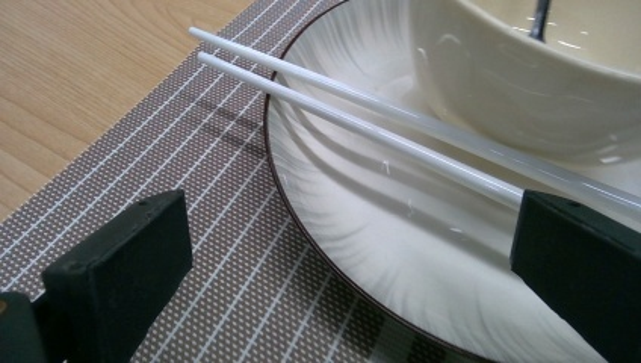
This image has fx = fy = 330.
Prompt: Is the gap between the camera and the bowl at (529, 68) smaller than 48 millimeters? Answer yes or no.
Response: no

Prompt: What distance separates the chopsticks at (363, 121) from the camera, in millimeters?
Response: around 147 millimeters

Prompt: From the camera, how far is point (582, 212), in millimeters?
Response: around 73 millimeters

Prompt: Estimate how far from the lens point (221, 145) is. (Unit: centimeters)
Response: around 15.3 centimeters

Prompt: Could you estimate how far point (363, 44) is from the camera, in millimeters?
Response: around 168 millimeters

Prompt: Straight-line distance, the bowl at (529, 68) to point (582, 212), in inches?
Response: around 1.5 inches

